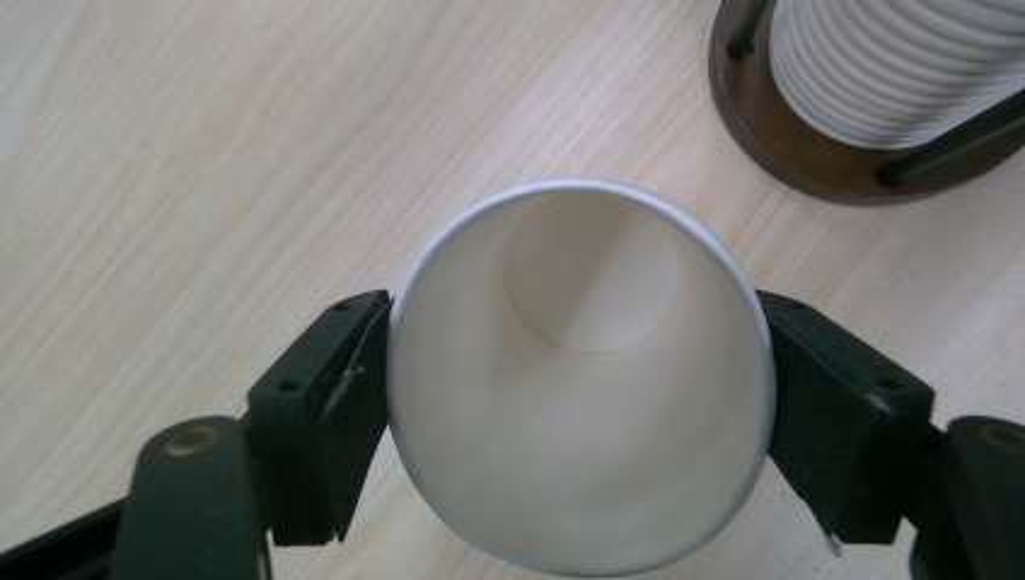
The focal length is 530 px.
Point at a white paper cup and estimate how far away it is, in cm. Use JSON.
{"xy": [581, 375], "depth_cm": 13.1}
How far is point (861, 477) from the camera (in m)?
0.063
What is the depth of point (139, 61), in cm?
21.7
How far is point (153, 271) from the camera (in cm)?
20.9
